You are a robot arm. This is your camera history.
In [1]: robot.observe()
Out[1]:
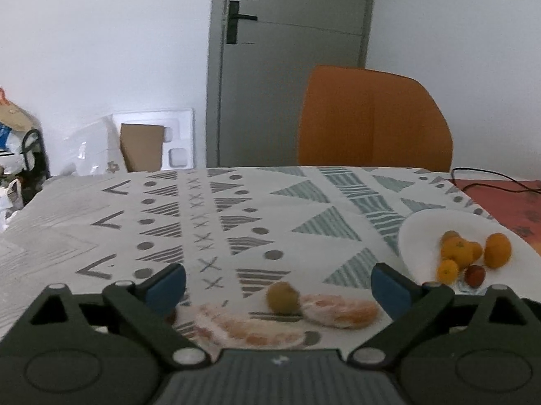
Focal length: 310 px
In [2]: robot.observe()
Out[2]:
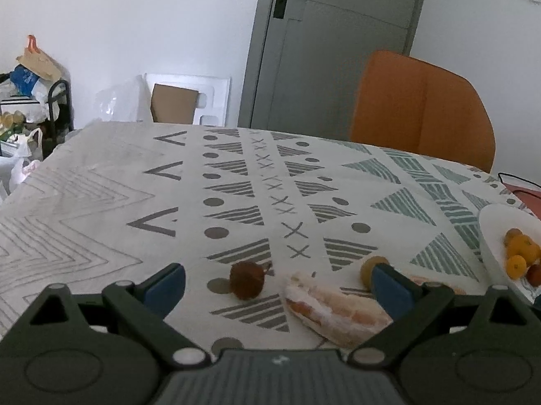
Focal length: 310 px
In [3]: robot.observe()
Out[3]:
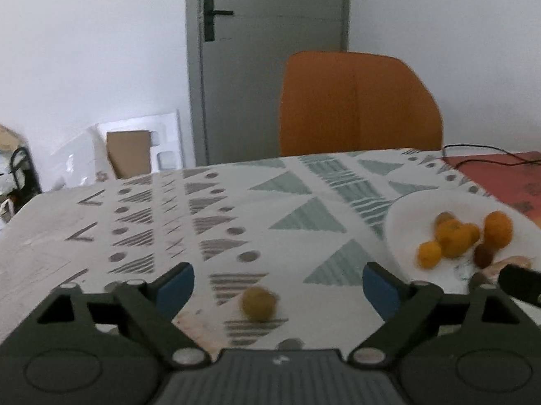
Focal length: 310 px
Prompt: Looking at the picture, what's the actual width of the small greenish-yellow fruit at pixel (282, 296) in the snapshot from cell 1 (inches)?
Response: About 1.1 in.

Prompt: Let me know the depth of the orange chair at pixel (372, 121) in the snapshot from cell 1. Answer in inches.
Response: About 30.4 in.

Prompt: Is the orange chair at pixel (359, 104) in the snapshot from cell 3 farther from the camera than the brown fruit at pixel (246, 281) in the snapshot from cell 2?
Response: Yes.

